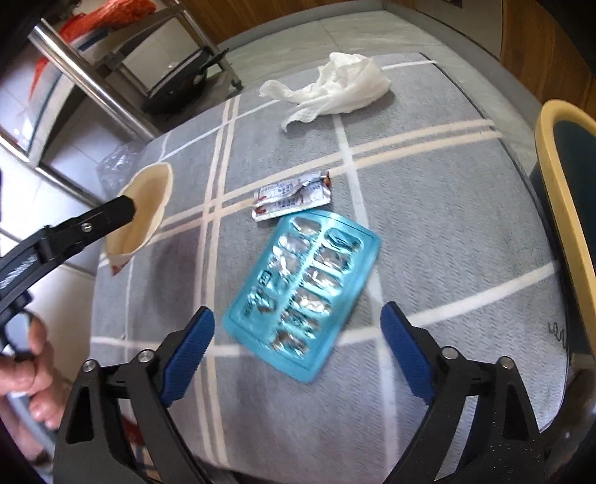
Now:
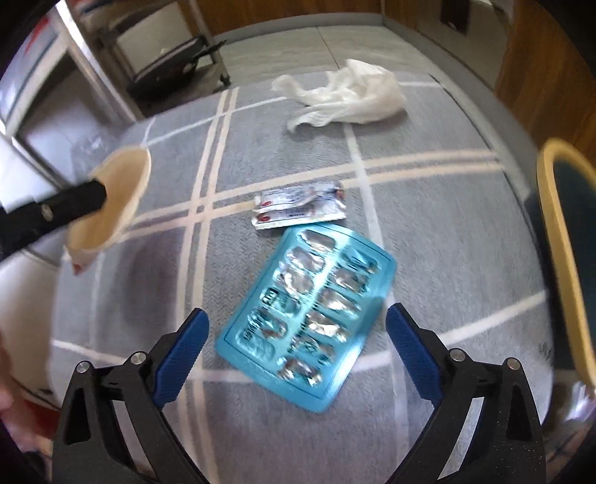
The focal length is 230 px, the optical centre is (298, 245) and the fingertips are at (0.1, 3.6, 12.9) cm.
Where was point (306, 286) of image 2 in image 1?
[296, 267]
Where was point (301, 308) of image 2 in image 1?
[289, 286]
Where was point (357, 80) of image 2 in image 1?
[338, 71]
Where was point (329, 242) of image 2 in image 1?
[316, 226]
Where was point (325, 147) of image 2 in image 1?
[315, 140]
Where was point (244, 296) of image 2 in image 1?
[246, 280]
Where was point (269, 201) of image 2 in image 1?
[264, 196]
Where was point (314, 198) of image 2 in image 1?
[300, 188]
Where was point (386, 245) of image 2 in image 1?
[370, 225]
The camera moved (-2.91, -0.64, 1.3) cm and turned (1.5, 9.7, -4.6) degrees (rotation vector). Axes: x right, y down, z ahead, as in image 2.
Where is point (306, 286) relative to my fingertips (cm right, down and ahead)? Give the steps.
Match in image 1: (296, 267)
Lens distortion: small
With the camera's turn undone = (296, 267) rotated by (-1.5, -9.7, 4.6) degrees = (255, 272)
Parallax in x = 255 - 306 = -51 px
Pixels from centre = 255 - 298 = -43 px
Depth = (focal length × move right - pixels from centre × move ahead) / parallax = (230 × (-2.91) - (-43) × 1.3) / (-51) = (-669.3 - (-55.9)) / (-51) = -613.4 / (-51) = 12.0 cm
Right of the camera = (x - centre x) × depth / focal length = (306 - 298) × 12.0 / 230 = 0.4 cm
Down from the camera = (y - centre y) × depth / focal length = (286 - 245) × 12.0 / 230 = 2.1 cm
From the fingertips = (right, down, depth) - fingertips = (0.4, 2.1, 12.0) - (0.1, 3.6, 12.9) = (0.3, -1.5, -0.9) cm
Would closing now pinch that exact spot? maybe
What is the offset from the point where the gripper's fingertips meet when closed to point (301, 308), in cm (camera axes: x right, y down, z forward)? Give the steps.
Match in image 1: (289, 286)
Lens distortion: small
With the camera's turn undone = (289, 286) rotated by (-1.5, -9.7, 4.6) degrees = (246, 291)
Parallax in x = 246 - 301 = -55 px
Pixels from centre = 246 - 298 = -52 px
Depth = (focal length × move right - pixels from centre × move ahead) / parallax = (230 × (-2.91) - (-52) × 1.3) / (-55) = (-669.3 - (-67.6)) / (-55) = -601.7 / (-55) = 10.9 cm
Right of the camera = (x - centre x) × depth / focal length = (301 - 298) × 10.9 / 230 = 0.1 cm
Down from the camera = (y - centre y) × depth / focal length = (308 - 245) × 10.9 / 230 = 3.0 cm
From the fingertips = (right, down, depth) - fingertips = (0.1, 3.0, 10.9) - (0.1, 3.6, 12.9) = (0.0, -0.6, -2.0) cm
Would closing now pinch that exact spot? maybe
